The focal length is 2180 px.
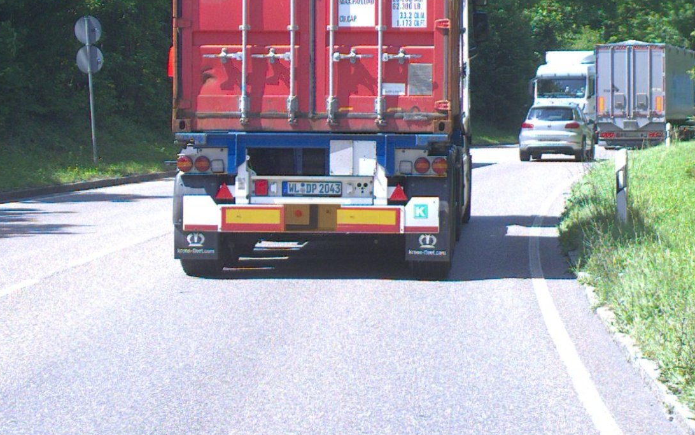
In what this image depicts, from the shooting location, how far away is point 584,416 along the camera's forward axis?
10.1m

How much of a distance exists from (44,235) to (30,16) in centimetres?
2780

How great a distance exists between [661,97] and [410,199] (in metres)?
60.6

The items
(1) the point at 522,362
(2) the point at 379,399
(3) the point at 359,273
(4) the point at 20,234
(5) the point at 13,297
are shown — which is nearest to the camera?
(2) the point at 379,399

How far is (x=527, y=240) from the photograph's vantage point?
2159cm

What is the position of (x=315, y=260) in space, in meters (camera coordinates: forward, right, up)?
(18.87, -0.28, -0.37)

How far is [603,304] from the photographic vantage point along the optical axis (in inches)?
605

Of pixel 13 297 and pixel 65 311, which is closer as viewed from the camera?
pixel 65 311

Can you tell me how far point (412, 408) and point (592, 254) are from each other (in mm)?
9248

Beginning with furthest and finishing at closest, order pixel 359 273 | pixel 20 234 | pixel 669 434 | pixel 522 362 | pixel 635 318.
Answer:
pixel 20 234
pixel 359 273
pixel 635 318
pixel 522 362
pixel 669 434

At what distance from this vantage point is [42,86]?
50.3 metres

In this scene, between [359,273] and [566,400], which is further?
[359,273]

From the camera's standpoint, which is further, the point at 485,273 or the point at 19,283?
the point at 485,273

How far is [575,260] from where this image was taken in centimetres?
1932

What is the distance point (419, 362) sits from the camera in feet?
39.4

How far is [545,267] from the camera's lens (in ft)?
60.8

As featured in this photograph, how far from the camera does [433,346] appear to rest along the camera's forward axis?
12688 millimetres

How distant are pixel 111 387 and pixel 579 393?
235 centimetres

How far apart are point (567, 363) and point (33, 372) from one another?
2.88m

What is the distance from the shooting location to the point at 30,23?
161ft

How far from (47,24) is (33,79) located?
300cm

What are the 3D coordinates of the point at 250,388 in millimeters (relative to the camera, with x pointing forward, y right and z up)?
(10942, -486, -850)

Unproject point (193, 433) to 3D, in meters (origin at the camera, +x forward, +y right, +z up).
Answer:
(9.45, -0.66, -0.93)
